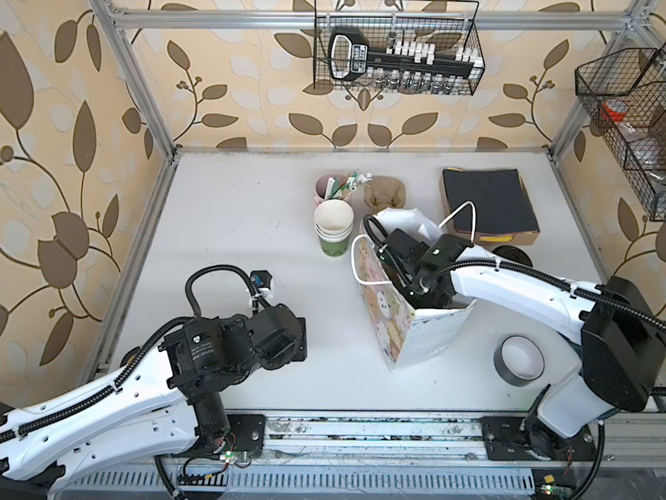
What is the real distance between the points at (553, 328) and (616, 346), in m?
0.074
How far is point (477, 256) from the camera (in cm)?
58.2
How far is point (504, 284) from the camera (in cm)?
53.1
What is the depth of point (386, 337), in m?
0.780
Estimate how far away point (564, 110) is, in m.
1.147
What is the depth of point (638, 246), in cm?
94.1
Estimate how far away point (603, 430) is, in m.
0.715
